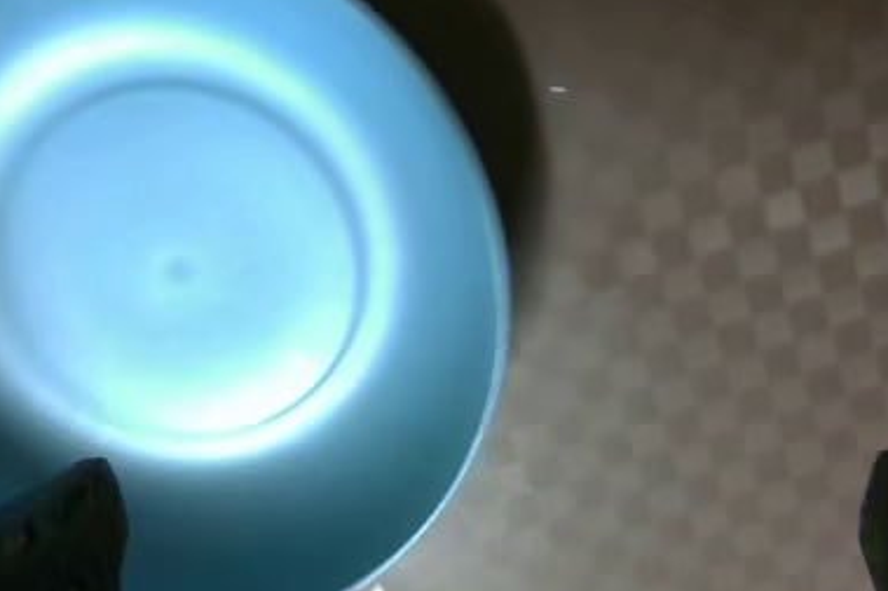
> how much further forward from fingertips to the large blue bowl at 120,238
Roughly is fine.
145 mm
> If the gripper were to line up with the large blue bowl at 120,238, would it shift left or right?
Left
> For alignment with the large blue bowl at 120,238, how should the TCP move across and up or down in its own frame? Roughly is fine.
Left 113 mm and down 27 mm
